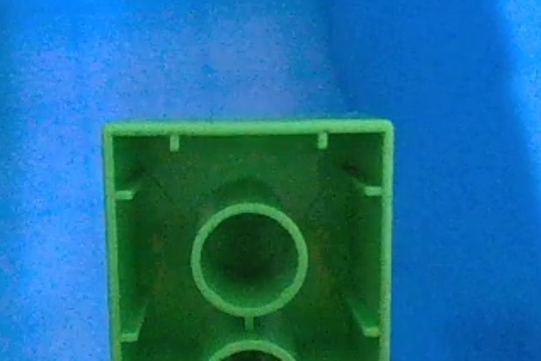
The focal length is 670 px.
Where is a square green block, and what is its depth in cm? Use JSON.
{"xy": [249, 229], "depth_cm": 8.9}
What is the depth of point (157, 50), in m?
0.22
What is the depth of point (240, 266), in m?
0.09
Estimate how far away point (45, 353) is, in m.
0.20
